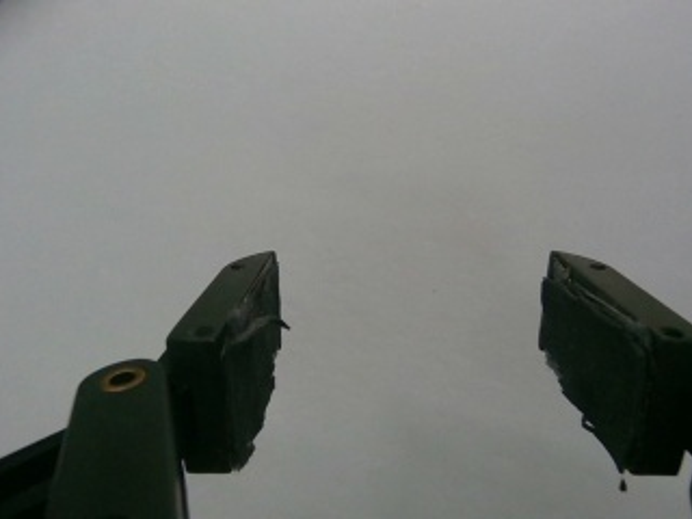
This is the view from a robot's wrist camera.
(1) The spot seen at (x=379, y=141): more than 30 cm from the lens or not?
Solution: No
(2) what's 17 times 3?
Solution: 17 times 3 is 51.
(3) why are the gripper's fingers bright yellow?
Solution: they're not yellow, they're dark, nearly black.
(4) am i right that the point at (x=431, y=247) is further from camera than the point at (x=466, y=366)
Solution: Yes
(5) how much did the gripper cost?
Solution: i can't tell the price from a photo.
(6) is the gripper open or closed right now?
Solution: it's open, with a wide gap between the fingers.
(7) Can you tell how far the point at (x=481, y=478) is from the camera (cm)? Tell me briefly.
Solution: About 14.8 cm from the camera.
